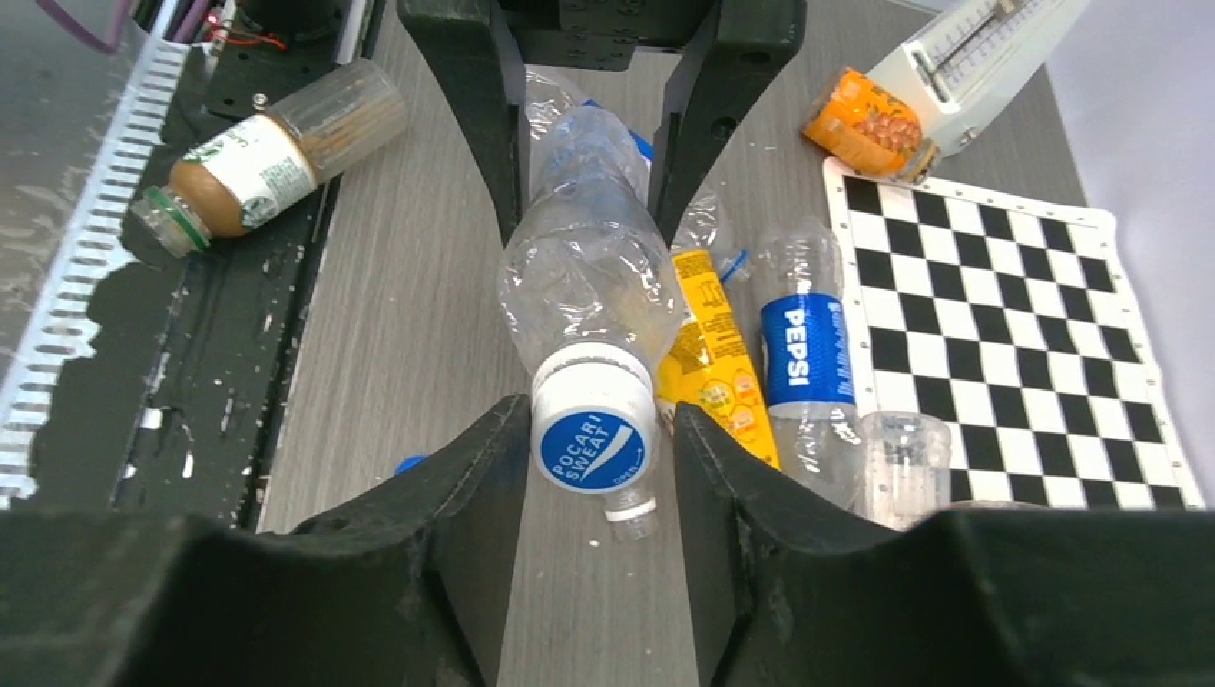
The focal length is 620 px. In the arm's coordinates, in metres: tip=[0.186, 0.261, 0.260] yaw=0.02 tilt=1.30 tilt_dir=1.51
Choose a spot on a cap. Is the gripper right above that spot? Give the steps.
Cap: at (592, 385)
Going straight down, the gripper lands at: (598, 415)
Error right in the image ≈ -0.004 m
Error up in the image ≈ 0.004 m
Image right, in the arm's axes = (cos(yaw), sin(yaw)) = (cos(0.02), sin(0.02)) = (1.000, 0.020)
Image up, in the arm's axes = (-sin(yaw), cos(yaw)) = (-0.020, 1.000)
Move = error right × image right + error up × image up = -0.004 × (1.000, 0.020) + 0.004 × (-0.020, 1.000) = (-0.004, 0.004) m
Goal = tip + move = (0.186, 0.261) + (-0.004, 0.004) = (0.182, 0.265) m
Distance to move = √((-0.004)² + 0.004²) = 0.006 m
Lined up (within 0.02 m)? 0.006 < 0.02, so yes
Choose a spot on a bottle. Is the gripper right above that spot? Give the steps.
Bottle: at (255, 171)
Going straight down, the gripper lands at: (598, 415)
Error right in the image ≈ -0.152 m
Error up in the image ≈ 0.189 m
Image right, in the arm's axes = (cos(yaw), sin(yaw)) = (cos(0.02), sin(0.02)) = (1.000, 0.020)
Image up, in the arm's axes = (-sin(yaw), cos(yaw)) = (-0.020, 1.000)
Move = error right × image right + error up × image up = -0.152 × (1.000, 0.020) + 0.189 × (-0.020, 1.000) = (-0.156, 0.186) m
Goal = tip + move = (0.186, 0.261) + (-0.156, 0.186) = (0.030, 0.447) m
Distance to move = √((-0.156)² + 0.186²) = 0.243 m
Lined up (within 0.02 m)? 0.243 ≥ 0.02, so no
